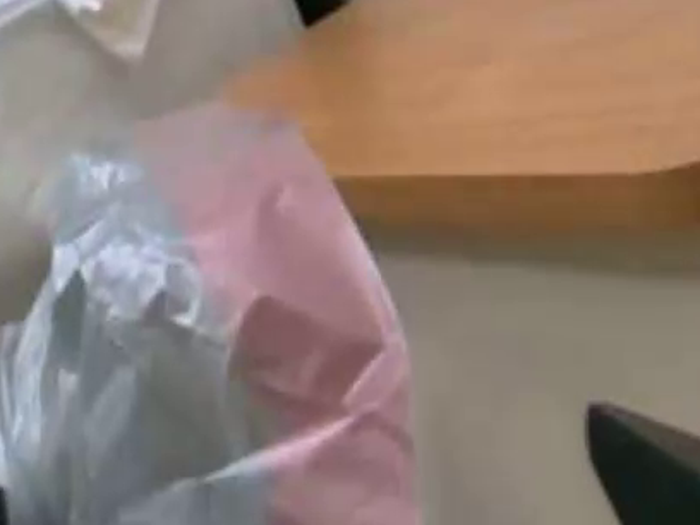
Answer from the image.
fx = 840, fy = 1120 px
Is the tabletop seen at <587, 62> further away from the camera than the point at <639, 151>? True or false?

true

